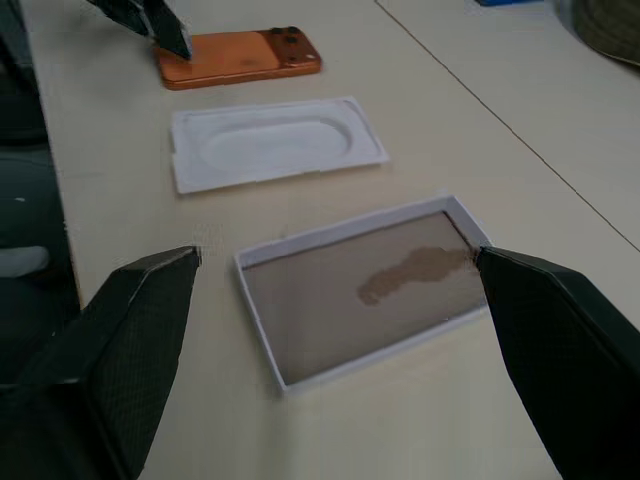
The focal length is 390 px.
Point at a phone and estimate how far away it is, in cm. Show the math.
Location: (236, 57)
Opposite edges: (159, 65), (313, 47)
Apparent span = sqrt((313 - 159)**2 + (65 - 47)**2) = 155 px
Actual span ~ 15.6 cm
Distance = focal length * actual span / apparent span = 390 * 15.6 / 155 = 39.3 cm
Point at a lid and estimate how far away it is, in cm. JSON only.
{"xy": [570, 347], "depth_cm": 6.5}
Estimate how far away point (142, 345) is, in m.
0.067
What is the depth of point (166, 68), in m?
0.362
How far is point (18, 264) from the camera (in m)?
0.885
